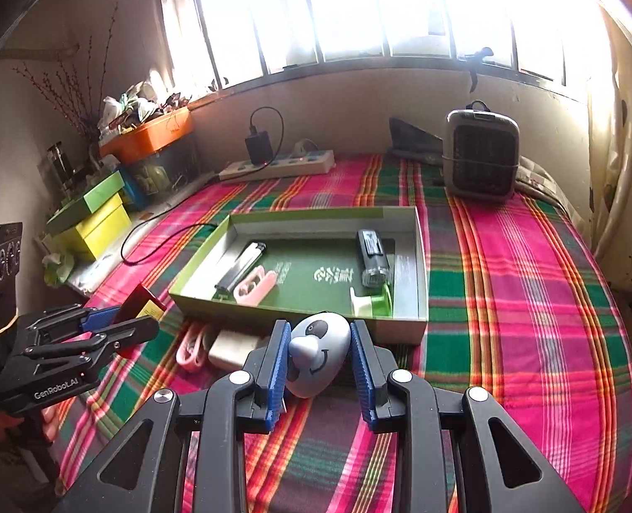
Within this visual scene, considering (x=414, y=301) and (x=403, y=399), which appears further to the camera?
(x=414, y=301)

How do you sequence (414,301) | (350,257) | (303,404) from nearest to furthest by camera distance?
(303,404), (414,301), (350,257)

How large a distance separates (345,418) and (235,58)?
73.5 cm

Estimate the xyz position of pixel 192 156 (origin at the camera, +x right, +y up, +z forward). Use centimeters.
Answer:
(-35.0, 28.7, 63.1)

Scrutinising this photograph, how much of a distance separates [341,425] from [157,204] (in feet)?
2.131

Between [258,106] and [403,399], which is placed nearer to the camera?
[403,399]

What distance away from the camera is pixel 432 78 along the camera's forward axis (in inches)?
14.70

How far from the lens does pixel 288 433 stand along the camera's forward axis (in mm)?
147

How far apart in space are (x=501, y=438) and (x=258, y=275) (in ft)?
0.794

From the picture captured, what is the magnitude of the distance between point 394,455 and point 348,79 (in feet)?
1.911

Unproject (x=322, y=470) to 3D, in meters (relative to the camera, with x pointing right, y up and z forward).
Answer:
(0.004, -0.138, 0.123)

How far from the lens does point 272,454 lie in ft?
0.445

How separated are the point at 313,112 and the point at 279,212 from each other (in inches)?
12.96

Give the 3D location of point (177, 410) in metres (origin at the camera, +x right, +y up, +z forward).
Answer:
(-0.042, -0.046, 0.059)

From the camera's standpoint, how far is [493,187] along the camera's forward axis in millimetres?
291

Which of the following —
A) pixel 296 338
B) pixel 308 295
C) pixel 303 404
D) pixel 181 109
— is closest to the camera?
pixel 296 338

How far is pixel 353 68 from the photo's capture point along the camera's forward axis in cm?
41.6

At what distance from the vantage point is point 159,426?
4.8cm

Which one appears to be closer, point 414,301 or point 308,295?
point 414,301

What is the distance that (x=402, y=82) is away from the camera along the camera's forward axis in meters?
0.401

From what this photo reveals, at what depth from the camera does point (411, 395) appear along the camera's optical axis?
0.214ft

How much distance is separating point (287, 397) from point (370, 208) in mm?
208

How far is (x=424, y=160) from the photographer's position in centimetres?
44.3
